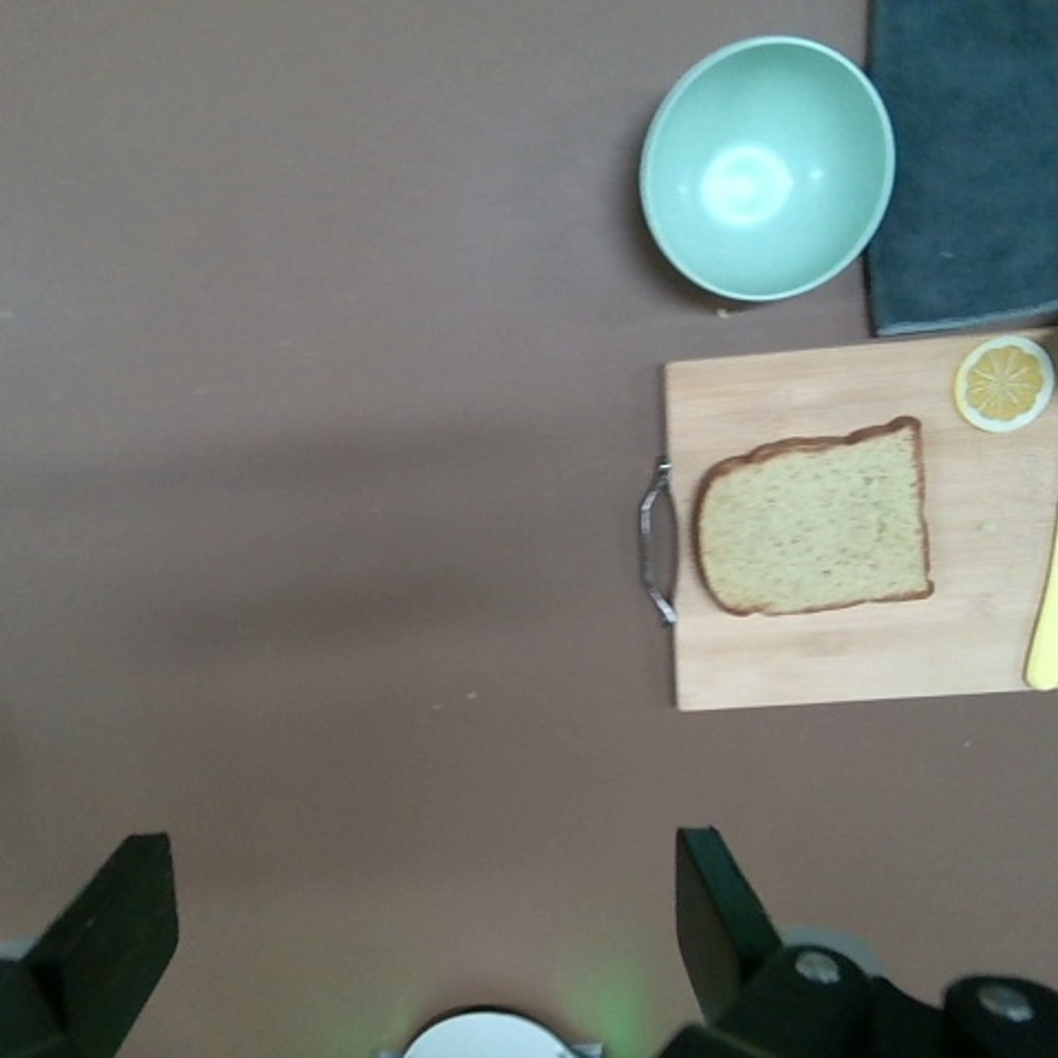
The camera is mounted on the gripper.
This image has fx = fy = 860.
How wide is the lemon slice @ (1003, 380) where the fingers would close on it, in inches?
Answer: 2.4
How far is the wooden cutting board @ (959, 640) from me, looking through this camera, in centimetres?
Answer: 56.3
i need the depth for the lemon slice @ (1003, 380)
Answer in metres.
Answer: 0.517
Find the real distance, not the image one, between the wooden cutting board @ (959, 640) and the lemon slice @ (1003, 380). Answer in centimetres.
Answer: 17.1
